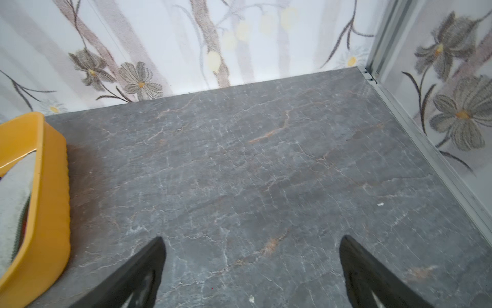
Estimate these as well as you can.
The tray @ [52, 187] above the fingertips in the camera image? Yes.
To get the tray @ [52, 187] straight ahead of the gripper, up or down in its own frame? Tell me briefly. It's down in the gripper's frame.
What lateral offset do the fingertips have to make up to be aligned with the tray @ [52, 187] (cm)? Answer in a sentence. The lateral shift required before the jaws line up with the tray @ [52, 187] is 30.1 centimetres left.
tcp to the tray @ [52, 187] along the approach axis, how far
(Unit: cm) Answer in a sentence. Moving straight along its axis, the tool tip reaches the level of the tray @ [52, 187] after 14.6 centimetres.
